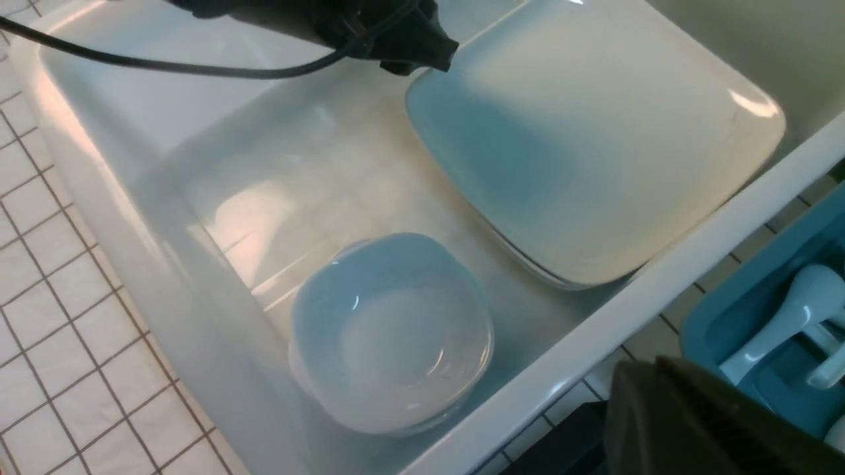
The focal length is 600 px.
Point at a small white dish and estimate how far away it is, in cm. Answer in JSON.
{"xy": [391, 327], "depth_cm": 41.4}
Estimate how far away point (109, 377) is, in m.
0.454
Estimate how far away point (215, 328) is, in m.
0.321
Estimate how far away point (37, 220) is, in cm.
50.6
